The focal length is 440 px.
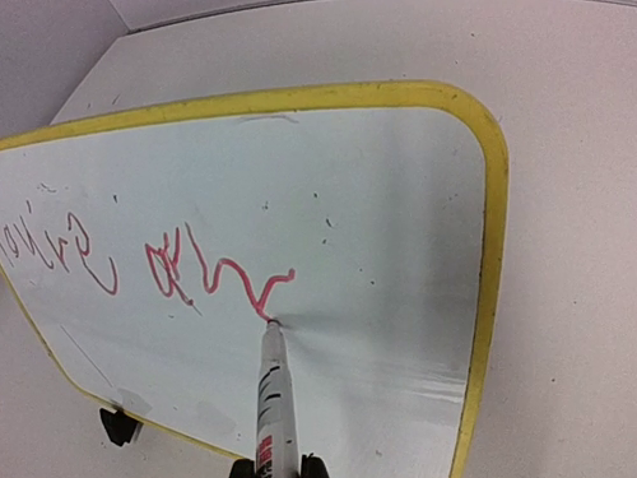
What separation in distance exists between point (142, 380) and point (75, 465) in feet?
0.503

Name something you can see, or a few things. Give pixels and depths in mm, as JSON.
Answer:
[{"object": "marker", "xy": [270, 399], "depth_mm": 112}]

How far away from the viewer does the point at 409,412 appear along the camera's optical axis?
156 mm

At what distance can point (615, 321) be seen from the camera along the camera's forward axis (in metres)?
0.241

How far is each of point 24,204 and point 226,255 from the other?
0.127 metres

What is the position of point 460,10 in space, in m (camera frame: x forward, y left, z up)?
(0.453, -0.171, 0.267)

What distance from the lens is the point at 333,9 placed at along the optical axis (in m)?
0.529

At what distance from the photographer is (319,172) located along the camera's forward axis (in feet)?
0.384

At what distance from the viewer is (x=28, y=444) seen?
31.5 centimetres

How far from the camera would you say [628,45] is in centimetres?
35.9

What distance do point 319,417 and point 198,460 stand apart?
0.147m

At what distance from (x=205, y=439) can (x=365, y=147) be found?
219mm

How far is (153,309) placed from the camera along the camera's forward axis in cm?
18.6

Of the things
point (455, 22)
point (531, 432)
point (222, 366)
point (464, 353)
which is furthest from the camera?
point (455, 22)

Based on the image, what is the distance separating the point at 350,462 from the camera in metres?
0.194

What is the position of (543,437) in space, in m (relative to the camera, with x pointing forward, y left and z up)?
(0.221, -0.136, -0.116)

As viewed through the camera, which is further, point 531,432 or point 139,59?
point 139,59

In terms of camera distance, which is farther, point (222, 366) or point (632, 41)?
point (632, 41)
